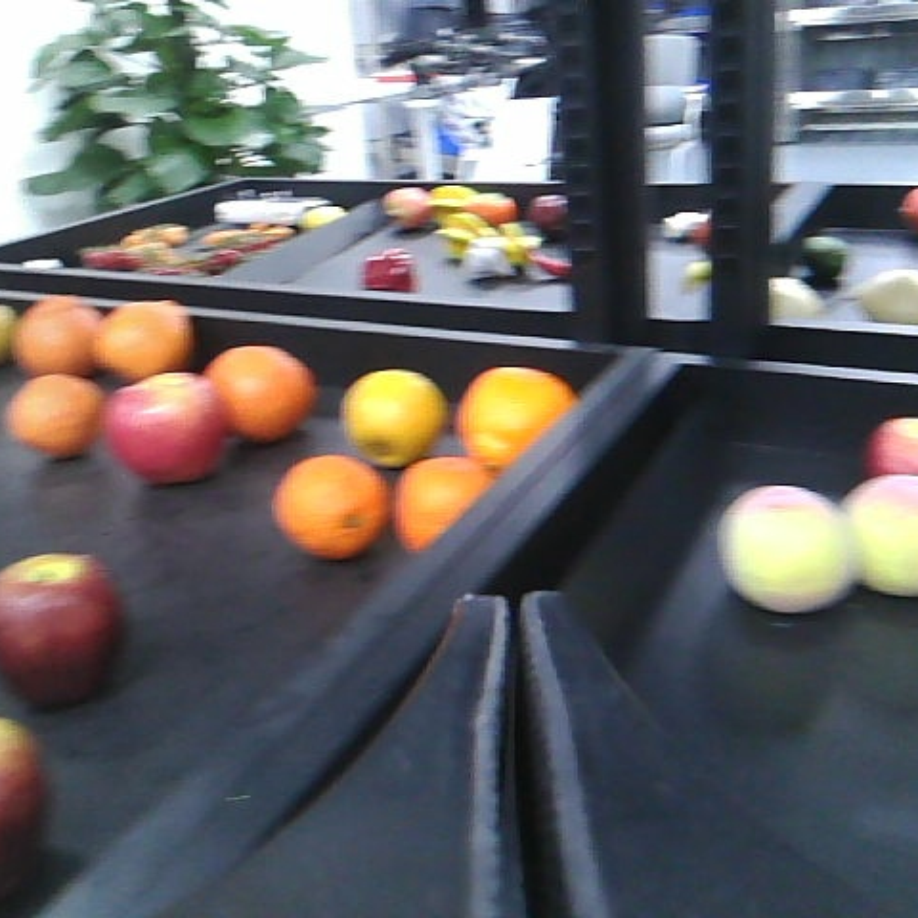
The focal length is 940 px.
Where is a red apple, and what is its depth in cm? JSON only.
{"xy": [48, 616], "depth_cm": 52.5}
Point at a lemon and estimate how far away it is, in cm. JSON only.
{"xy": [393, 412], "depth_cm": 78.6}
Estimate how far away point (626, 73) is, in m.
0.823
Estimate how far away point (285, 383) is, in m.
0.869
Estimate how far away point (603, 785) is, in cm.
7.6
